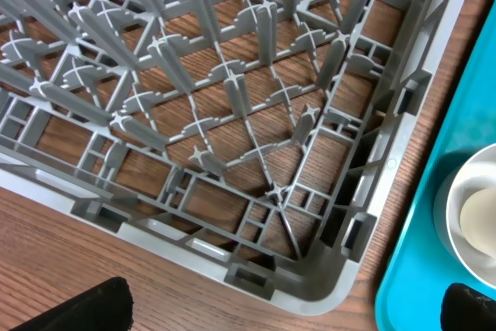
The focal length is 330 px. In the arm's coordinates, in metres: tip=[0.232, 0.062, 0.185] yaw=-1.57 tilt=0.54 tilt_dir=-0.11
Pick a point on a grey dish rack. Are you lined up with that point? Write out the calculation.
Grey dish rack: at (266, 119)
Going straight down, the gripper lands at: (271, 237)
Error right in the picture: about -0.007 m
Error up in the picture: about 0.105 m
Picture right, in the arm's axes = (cos(yaw), sin(yaw)) = (cos(-1.57), sin(-1.57)) = (0.001, -1.000)
Picture up, in the arm's axes = (-sin(yaw), cos(yaw)) = (1.000, 0.001)
Move = error right * picture right + error up * picture up = -0.007 * (0.001, -1.000) + 0.105 * (1.000, 0.001) = (0.105, 0.007) m
New position = tip + move = (0.232, 0.062) + (0.105, 0.007) = (0.337, 0.069) m
Length of the move = sqrt(0.105^2 + 0.007^2) = 0.105 m
Lined up (within 0.02 m)? 0.105 >= 0.02, so no
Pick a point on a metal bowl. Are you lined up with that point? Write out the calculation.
Metal bowl: at (482, 272)
Going straight down, the gripper lands at: (271, 237)
Error right in the picture: about 0.178 m
Error up in the picture: about -0.026 m
Picture right, in the arm's axes = (cos(yaw), sin(yaw)) = (cos(-1.57), sin(-1.57)) = (0.001, -1.000)
Picture up, in the arm's axes = (-sin(yaw), cos(yaw)) = (1.000, 0.001)
Move = error right * picture right + error up * picture up = 0.178 * (0.001, -1.000) + (-0.026) * (1.000, 0.001) = (-0.026, -0.178) m
New position = tip + move = (0.232, 0.062) + (-0.026, -0.178) = (0.206, -0.116) m
Length of the move = sqrt((-0.026)^2 + (-0.178)^2) = 0.180 m
Lined up (within 0.02 m)? 0.180 >= 0.02, so no
